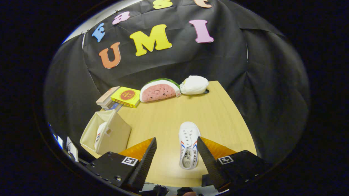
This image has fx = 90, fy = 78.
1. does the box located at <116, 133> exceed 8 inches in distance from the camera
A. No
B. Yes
B
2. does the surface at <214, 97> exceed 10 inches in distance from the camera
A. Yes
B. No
A
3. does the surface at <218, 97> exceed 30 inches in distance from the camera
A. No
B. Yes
A
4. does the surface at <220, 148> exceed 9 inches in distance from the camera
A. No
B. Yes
A
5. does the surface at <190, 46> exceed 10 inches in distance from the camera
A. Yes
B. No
A
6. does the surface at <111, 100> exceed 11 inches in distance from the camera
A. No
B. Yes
B
